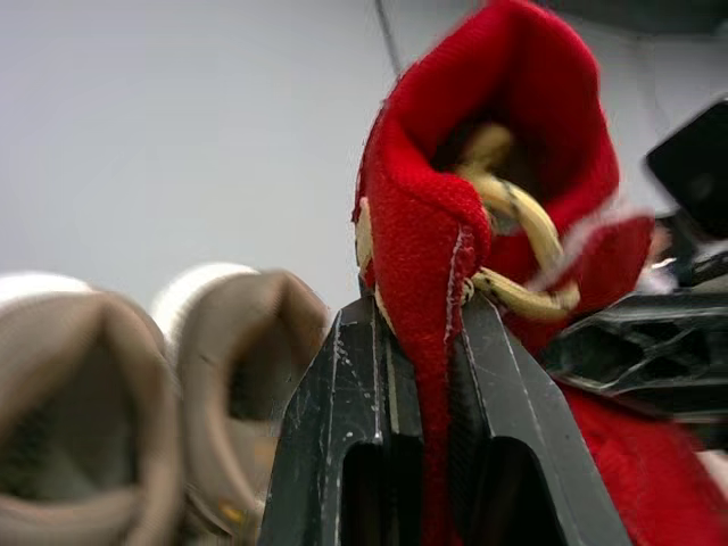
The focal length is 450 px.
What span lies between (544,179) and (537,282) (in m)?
0.023

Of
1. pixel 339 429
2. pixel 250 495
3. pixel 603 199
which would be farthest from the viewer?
pixel 250 495

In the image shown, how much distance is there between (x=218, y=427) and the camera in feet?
0.597

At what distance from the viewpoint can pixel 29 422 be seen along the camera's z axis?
15.1cm

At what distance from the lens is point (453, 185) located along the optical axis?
6.7 centimetres

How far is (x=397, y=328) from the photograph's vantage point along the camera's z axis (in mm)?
69

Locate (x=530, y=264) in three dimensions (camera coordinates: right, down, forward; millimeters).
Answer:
(30, -1, 82)

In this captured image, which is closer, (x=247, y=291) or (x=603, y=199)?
(x=603, y=199)

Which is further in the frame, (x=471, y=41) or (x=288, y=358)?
(x=288, y=358)

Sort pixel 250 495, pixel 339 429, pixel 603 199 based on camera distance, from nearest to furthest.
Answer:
pixel 339 429 → pixel 603 199 → pixel 250 495

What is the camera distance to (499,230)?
3.22 inches

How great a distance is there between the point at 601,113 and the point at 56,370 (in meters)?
0.168

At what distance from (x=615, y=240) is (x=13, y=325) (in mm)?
170

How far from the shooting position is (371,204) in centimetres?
7.5

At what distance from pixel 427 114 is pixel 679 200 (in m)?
0.103

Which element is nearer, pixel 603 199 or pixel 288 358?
pixel 603 199

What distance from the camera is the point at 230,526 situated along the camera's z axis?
0.538 ft

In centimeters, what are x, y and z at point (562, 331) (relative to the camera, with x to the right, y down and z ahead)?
(4.0, 1.2, 9.2)

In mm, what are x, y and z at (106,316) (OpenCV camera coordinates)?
(-93, 16, 157)

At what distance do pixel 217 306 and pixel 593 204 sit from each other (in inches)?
6.32

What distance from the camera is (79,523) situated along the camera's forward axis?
0.139 metres

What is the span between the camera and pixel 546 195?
0.295 feet
